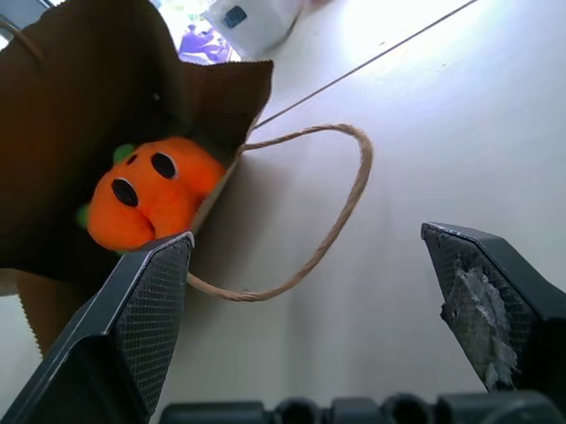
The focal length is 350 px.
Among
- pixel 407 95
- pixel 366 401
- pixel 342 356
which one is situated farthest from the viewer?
pixel 407 95

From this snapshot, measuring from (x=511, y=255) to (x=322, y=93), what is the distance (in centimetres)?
23.2

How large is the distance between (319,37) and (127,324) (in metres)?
0.370

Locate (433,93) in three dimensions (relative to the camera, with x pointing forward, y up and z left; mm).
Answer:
(205, 70, -92)

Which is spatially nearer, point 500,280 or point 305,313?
point 500,280

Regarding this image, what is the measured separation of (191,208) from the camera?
22.9cm

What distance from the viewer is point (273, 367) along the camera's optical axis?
0.545 ft

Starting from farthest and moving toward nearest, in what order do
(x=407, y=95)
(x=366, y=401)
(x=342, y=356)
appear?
1. (x=407, y=95)
2. (x=342, y=356)
3. (x=366, y=401)

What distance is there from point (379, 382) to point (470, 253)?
7.8 centimetres

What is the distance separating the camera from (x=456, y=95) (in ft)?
0.632

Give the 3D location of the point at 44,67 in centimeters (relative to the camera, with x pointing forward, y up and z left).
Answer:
(20.3, 8.5, 13.7)

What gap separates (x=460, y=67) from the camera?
8.00 inches

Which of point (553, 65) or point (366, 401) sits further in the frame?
point (553, 65)

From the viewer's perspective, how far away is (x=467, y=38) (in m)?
0.213

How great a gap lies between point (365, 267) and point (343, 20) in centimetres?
29.1

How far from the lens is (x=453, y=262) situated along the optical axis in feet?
0.283

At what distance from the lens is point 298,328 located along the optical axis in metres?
0.169

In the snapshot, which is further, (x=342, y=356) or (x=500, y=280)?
(x=342, y=356)

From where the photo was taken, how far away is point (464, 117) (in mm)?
181

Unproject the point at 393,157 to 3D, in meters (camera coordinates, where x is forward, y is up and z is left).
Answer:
(0.194, 0.030, -0.064)

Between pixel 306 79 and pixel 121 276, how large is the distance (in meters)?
0.292

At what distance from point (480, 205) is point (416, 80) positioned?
10.9 centimetres

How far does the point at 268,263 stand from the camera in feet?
0.686
